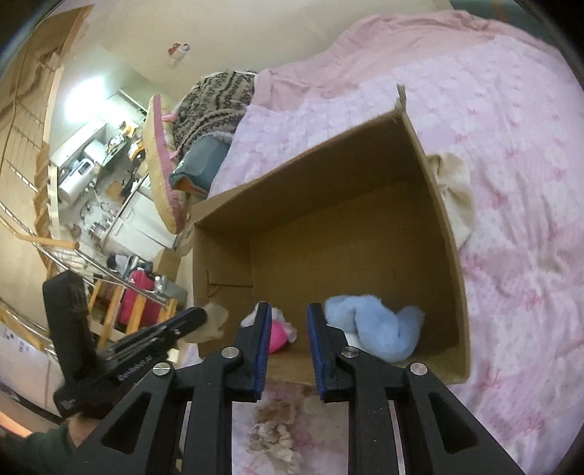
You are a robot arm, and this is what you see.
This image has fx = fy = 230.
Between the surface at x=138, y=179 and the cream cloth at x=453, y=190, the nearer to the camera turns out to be the cream cloth at x=453, y=190.
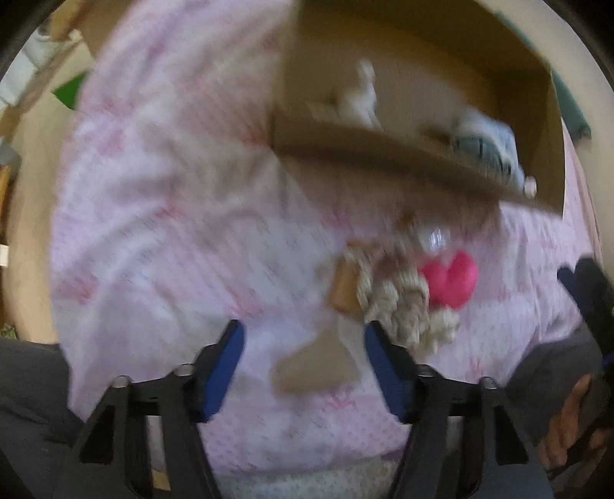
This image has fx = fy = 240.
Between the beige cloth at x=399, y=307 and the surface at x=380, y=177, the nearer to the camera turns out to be the beige cloth at x=399, y=307.
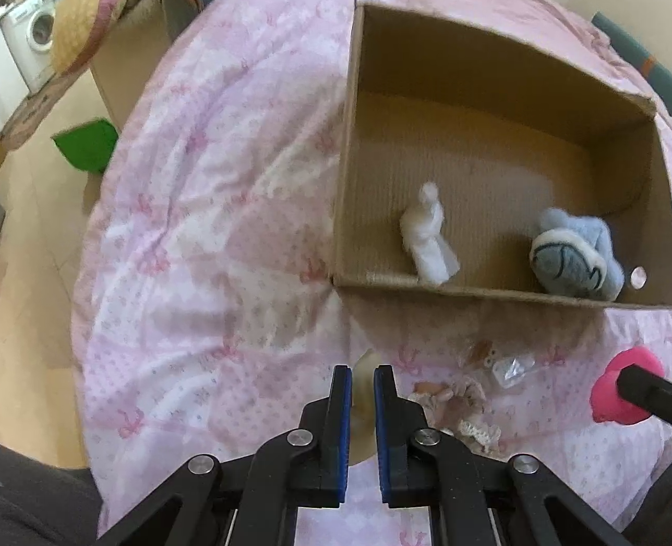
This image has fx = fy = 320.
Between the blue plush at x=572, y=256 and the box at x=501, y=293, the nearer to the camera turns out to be the box.
